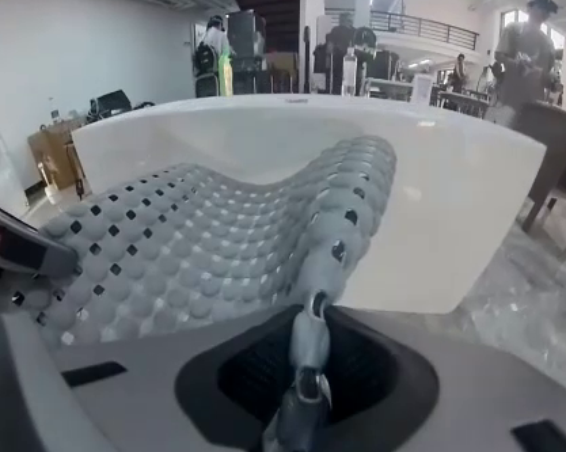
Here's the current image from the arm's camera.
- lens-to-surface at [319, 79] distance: 2.26 meters.
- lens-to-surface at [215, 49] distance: 1.81 meters.
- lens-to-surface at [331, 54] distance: 2.14 meters.
